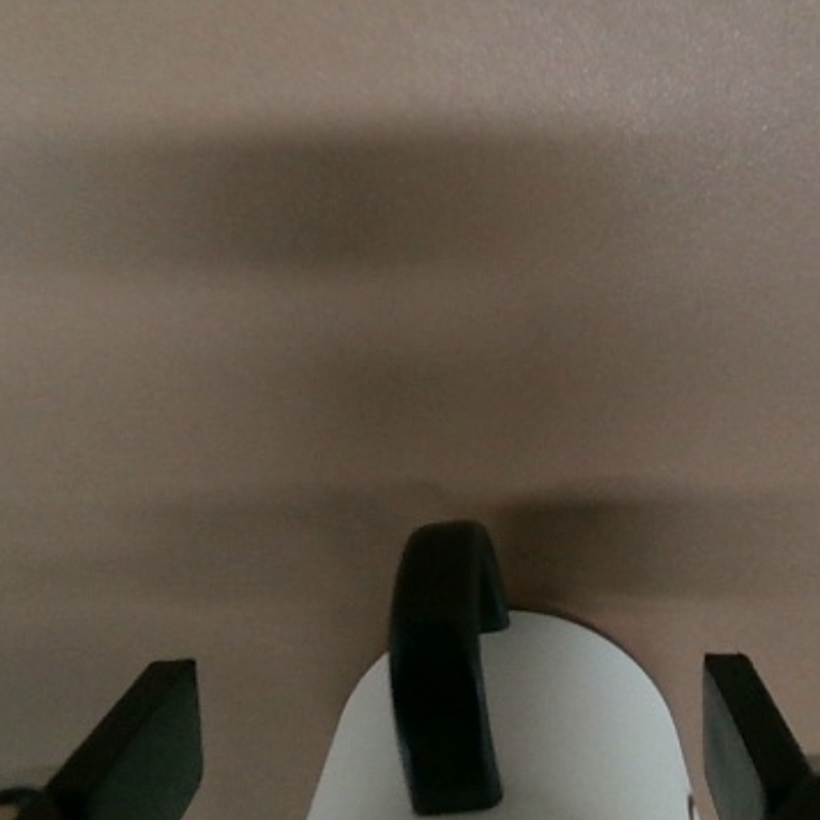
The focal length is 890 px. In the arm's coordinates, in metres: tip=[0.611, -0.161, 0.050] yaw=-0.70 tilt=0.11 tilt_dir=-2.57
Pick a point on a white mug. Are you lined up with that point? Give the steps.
White mug: at (588, 814)
Going straight down, the gripper lands at: (451, 675)
Error right in the image ~ 0.024 m
Error up in the image ~ -0.020 m
Image right, in the arm's axes = (cos(yaw), sin(yaw)) = (cos(-0.70), sin(-0.70)) = (0.765, -0.644)
Image up, in the arm's axes = (-sin(yaw), cos(yaw)) = (0.644, 0.765)
Move = error right * image right + error up * image up = 0.024 * (0.765, -0.644) + (-0.020) * (0.644, 0.765) = (0.005, -0.031) m
Target = tip + move = (0.611, -0.161) + (0.005, -0.031) = (0.616, -0.192) m
Length of the move = sqrt(0.005**2 + (-0.031)**2) = 0.031 m
Lined up (within 0.02 m)? 0.031 >= 0.02, so no
